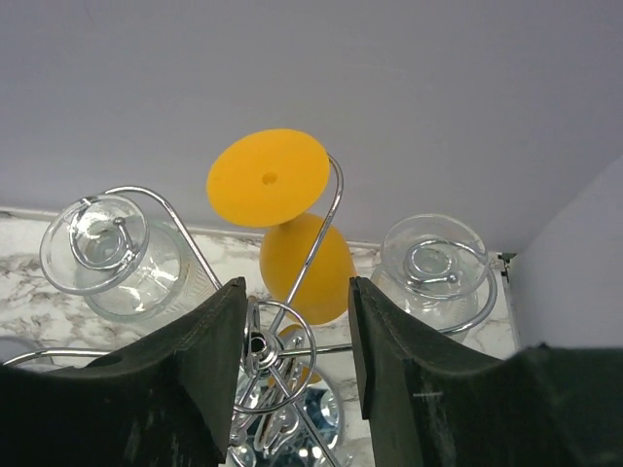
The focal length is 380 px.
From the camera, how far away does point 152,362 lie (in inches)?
2.82

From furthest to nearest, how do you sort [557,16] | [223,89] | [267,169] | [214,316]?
[223,89] > [557,16] > [267,169] > [214,316]

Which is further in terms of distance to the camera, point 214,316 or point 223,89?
point 223,89

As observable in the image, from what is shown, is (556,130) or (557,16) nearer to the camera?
(557,16)

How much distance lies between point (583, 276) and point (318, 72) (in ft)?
1.264

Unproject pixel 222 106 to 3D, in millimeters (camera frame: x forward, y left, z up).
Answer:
(404, 98, 138)

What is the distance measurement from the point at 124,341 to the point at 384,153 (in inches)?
16.37

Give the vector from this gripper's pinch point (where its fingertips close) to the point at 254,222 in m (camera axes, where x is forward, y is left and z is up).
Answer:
(0.058, 0.027, 0.027)

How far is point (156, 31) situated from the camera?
33.6cm

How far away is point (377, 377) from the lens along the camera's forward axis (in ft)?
0.311

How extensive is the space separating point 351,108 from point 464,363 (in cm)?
35.9

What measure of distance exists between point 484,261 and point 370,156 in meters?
0.265

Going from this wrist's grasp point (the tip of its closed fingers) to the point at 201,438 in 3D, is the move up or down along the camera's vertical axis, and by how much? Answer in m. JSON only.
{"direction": "down", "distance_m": 0.029}

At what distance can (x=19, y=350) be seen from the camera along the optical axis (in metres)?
0.476

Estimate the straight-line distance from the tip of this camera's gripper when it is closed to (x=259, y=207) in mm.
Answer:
78

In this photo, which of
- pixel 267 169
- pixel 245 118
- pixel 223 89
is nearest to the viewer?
pixel 267 169

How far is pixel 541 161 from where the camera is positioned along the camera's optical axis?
1.410ft

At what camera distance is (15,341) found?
0.483 meters

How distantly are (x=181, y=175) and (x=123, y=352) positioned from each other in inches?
18.28

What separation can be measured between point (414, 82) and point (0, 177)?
586 millimetres

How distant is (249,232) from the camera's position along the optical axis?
601mm

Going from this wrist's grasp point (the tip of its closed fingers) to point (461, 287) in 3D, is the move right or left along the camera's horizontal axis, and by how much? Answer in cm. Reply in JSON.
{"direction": "right", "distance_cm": 8.2}

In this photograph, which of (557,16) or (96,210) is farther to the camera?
(557,16)

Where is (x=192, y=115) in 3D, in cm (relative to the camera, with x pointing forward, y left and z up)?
(41.8, 13.4, 13.3)

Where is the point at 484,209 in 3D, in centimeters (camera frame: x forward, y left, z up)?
(51.5, -23.0, 3.6)

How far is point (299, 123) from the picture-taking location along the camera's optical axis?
1.360 feet

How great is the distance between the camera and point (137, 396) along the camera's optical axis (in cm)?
6.0
